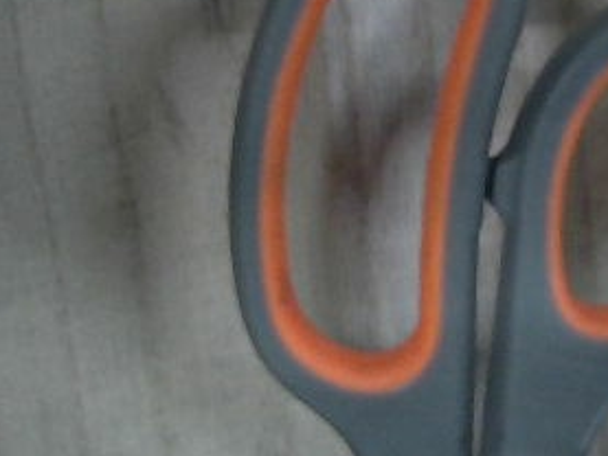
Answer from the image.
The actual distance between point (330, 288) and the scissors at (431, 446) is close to 0.03 meters.
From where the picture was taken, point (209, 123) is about 0.16 meters away.
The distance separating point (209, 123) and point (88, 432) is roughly 0.05 meters.
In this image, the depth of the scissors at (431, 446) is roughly 0.14 meters.
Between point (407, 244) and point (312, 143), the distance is 0.02 meters.
